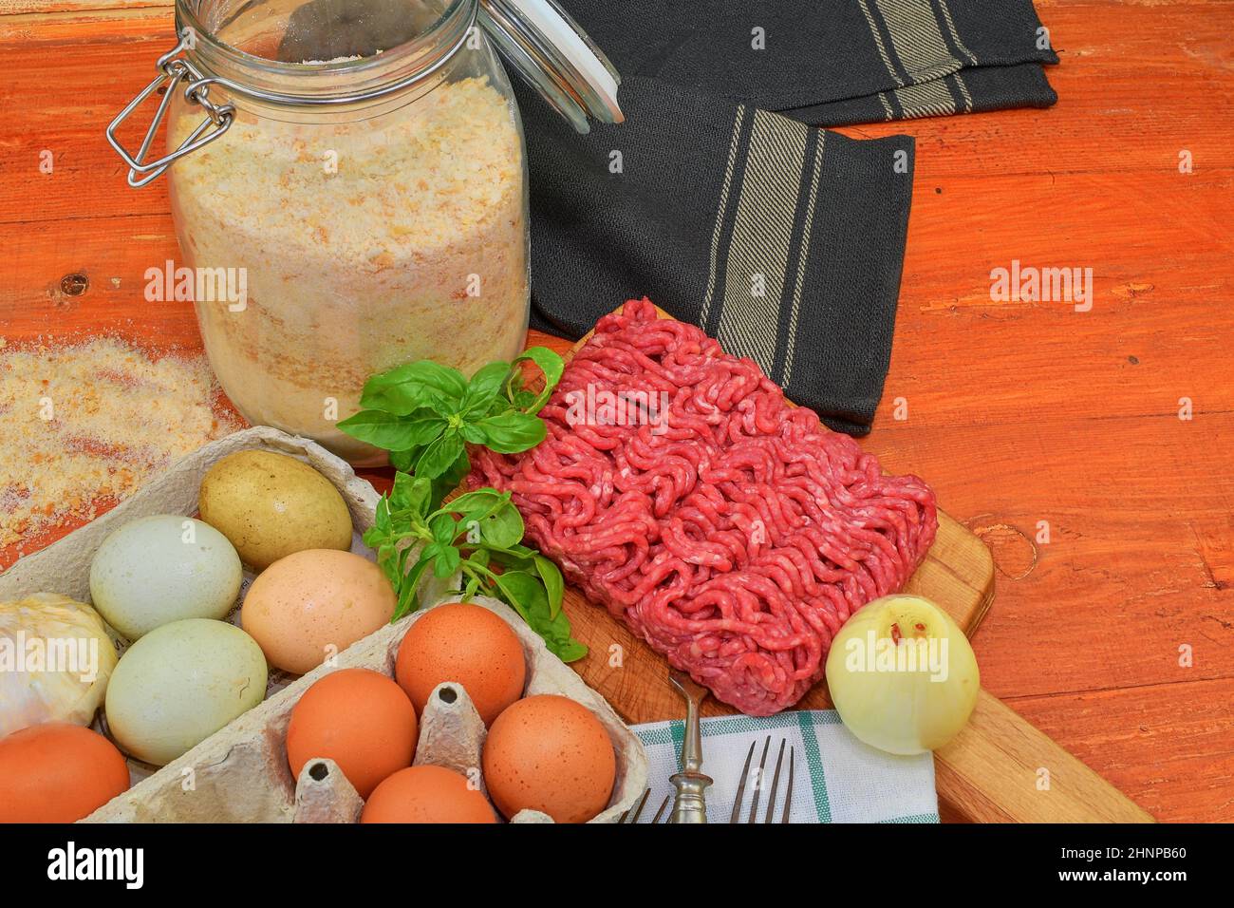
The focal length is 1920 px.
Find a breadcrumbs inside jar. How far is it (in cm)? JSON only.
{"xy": [357, 246], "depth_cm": 65.3}
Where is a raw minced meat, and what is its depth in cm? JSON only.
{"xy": [712, 510], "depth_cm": 69.8}
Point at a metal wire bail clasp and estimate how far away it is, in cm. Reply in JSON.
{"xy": [192, 94], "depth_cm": 64.4}
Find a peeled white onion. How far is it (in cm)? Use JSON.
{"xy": [902, 674], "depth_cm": 64.4}
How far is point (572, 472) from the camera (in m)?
0.71
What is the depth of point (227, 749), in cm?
61.8
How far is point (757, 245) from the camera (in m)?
0.82
